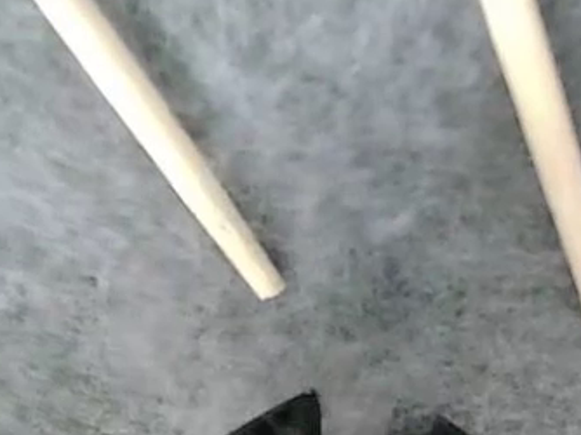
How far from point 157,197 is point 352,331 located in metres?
0.035

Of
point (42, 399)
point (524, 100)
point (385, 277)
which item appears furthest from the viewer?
point (42, 399)

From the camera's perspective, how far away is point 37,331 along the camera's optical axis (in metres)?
0.134

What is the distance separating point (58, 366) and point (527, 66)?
0.092m

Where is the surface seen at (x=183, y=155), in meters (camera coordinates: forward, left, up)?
(0.108, 0.014, 0.008)

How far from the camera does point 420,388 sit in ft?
0.400

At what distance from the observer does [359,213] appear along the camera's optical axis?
0.109m

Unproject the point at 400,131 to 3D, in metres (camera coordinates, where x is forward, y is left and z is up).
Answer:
(0.102, -0.014, 0.011)

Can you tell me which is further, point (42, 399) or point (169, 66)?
point (42, 399)

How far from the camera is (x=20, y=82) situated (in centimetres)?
11.2

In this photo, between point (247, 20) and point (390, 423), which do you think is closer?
point (247, 20)

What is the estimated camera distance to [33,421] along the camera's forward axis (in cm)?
14.6

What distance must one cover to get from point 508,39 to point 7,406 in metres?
0.109

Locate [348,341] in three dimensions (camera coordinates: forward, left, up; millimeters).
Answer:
(121, -9, -19)

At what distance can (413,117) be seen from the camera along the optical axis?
0.101 meters

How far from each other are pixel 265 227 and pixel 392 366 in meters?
0.030

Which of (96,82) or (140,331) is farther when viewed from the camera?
(140,331)

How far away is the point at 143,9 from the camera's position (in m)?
0.102

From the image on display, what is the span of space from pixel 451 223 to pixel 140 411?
0.067 meters

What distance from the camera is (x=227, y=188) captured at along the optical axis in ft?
0.368

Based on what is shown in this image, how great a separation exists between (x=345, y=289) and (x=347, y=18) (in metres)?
0.040

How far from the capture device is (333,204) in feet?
0.359

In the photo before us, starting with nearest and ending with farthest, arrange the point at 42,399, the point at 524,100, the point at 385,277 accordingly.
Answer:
the point at 524,100, the point at 385,277, the point at 42,399
